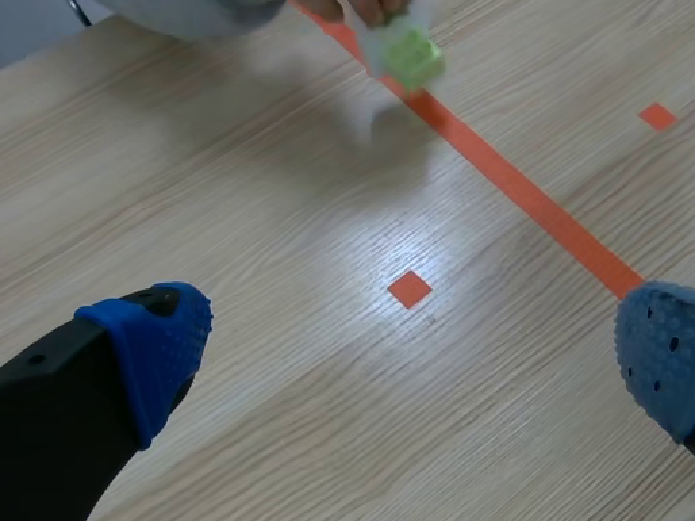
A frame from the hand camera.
Question: how far away is the point at (280, 504) from the camera in this shot
[cm] Reply in plain English.
Answer: The point at (280, 504) is at a depth of 27.2 cm.

Question: depth from camera for the point at (388, 516)
[cm] Reply in plain English.
Answer: Judging by eye, the point at (388, 516) is 26.2 cm from the camera.

Question: Depth of the point at (582, 221) from the viewer? [cm] Reply in plain English.
Answer: The depth of the point at (582, 221) is 32.8 cm.

